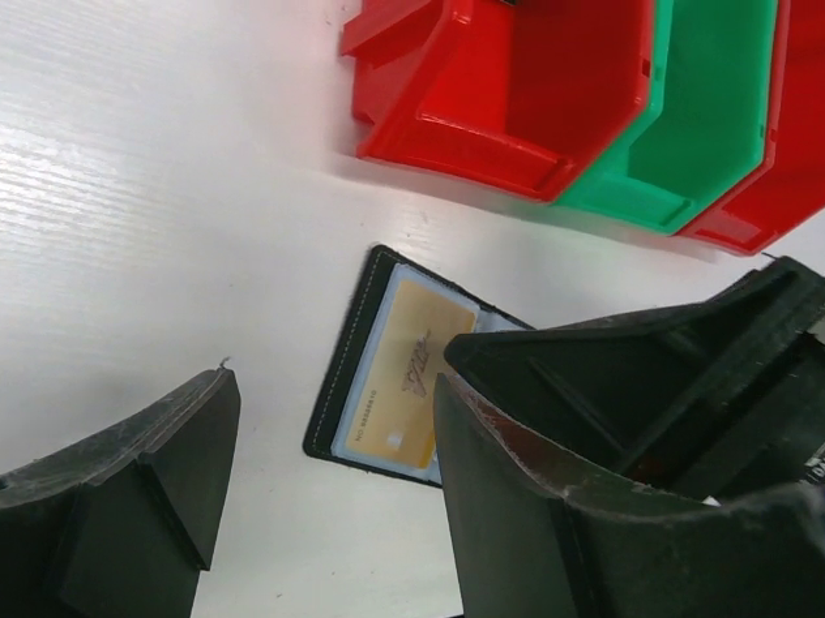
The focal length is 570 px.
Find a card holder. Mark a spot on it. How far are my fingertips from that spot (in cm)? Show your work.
Where the fingertips would meet: pixel (332, 382), depth ~ 14.9 cm
Card holder: pixel (372, 433), depth ~ 27.2 cm
Ahead = object depth - fingertip depth = 27.2 - 14.9 = 12.3 cm
Right of the fingertips ~ 1.5 cm
Down from the fingertips ~ 3.8 cm
Distance = sqrt(ahead**2 + right**2 + down**2) = sqrt(12.3**2 + 1.5**2 + 3.8**2) = 13.0 cm
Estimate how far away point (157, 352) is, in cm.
22.2
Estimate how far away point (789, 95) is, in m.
0.408
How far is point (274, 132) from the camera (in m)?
0.242
